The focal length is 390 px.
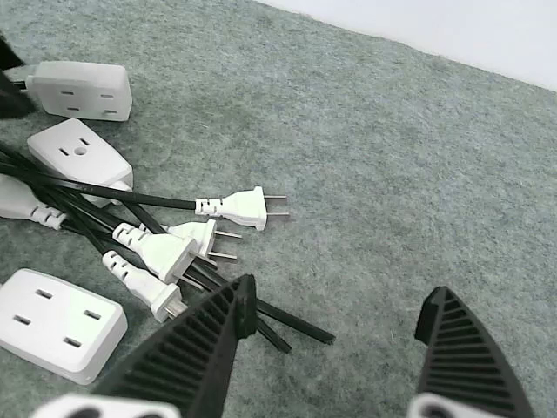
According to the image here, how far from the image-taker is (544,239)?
0.819 feet

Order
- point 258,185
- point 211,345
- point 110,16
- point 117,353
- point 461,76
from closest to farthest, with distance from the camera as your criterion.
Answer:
1. point 211,345
2. point 117,353
3. point 258,185
4. point 110,16
5. point 461,76

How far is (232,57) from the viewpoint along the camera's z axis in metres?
0.29

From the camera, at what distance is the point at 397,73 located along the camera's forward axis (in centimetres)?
31.8

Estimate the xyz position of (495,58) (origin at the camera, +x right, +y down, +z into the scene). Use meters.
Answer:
(0.195, -0.141, 0.368)

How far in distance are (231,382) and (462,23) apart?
0.36m

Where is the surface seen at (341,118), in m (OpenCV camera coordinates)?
(0.039, -0.064, 0.275)

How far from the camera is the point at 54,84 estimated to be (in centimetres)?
21.9

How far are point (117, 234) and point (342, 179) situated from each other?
13.3 cm

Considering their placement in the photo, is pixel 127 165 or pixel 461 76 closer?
pixel 127 165

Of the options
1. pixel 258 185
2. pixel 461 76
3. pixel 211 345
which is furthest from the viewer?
pixel 461 76

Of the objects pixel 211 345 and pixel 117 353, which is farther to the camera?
pixel 117 353

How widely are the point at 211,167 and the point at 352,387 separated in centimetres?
13.8

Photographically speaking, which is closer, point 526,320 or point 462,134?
point 526,320

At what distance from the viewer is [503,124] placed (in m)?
0.31

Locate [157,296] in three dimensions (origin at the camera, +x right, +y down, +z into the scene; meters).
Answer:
(-0.056, 0.038, 0.172)

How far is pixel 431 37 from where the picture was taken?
0.36m

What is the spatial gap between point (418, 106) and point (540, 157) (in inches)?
3.86

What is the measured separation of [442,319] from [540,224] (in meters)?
0.19

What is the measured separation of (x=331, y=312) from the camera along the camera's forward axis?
0.20 meters

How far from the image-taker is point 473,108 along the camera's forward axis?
12.29 inches

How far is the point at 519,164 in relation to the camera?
28.5 cm

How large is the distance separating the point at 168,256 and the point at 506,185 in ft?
0.75
